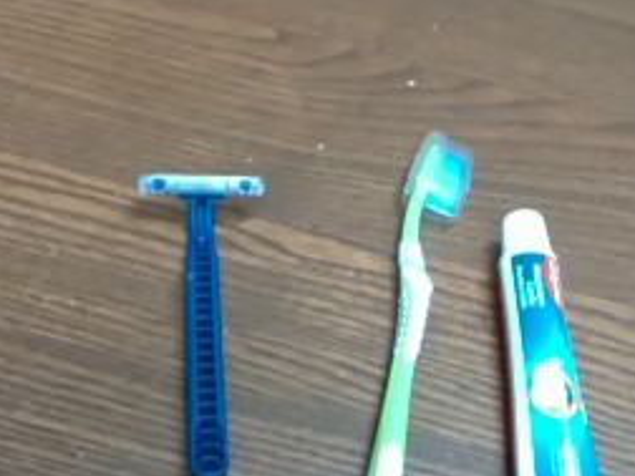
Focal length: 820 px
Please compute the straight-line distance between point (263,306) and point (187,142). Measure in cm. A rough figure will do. Roughly 8 cm in a straight line.
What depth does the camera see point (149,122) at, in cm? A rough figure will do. The depth is 33 cm.
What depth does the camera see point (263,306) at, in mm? 283 mm from the camera.
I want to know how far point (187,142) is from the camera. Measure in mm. Depth: 330 mm.
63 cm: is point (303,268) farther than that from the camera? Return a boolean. False
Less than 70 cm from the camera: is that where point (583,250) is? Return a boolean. True
